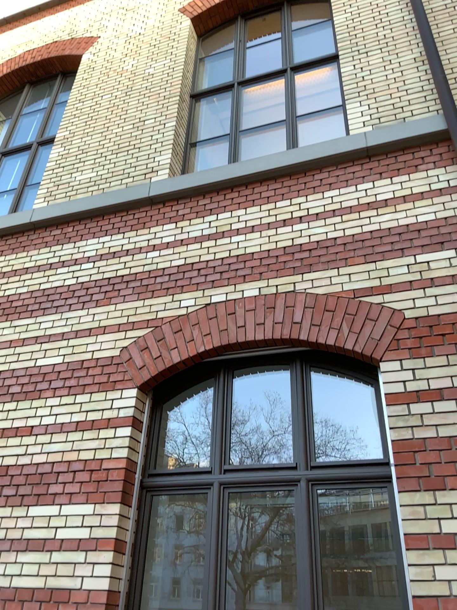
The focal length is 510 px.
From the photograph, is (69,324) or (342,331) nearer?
(342,331)

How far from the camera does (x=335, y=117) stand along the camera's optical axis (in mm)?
4594

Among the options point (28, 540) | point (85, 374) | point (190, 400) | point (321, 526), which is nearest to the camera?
point (321, 526)

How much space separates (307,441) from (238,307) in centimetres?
106

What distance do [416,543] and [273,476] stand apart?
94 centimetres

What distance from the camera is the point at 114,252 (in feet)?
14.8

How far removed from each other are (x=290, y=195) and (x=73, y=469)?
2.65 meters

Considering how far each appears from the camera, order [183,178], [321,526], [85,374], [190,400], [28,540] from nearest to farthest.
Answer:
[321,526] < [28,540] < [85,374] < [190,400] < [183,178]

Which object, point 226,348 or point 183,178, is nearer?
point 226,348

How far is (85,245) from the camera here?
467 centimetres

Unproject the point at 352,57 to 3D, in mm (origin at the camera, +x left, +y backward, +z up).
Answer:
(-1183, -4797, 2288)

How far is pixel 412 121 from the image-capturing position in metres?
4.11

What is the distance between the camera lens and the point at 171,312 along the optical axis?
3918mm

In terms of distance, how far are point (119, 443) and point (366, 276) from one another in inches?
80.8

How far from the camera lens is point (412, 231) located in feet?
11.8

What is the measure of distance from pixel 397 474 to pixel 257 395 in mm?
1924

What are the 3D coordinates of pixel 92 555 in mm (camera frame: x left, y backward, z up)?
(828, -3109, -1575)

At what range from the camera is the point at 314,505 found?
10.1 ft

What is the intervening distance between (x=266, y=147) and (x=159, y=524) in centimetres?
345

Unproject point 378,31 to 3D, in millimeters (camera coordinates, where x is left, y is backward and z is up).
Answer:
(-1448, -4855, 2567)

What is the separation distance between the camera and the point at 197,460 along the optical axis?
13.5ft

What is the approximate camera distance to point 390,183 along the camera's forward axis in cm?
390
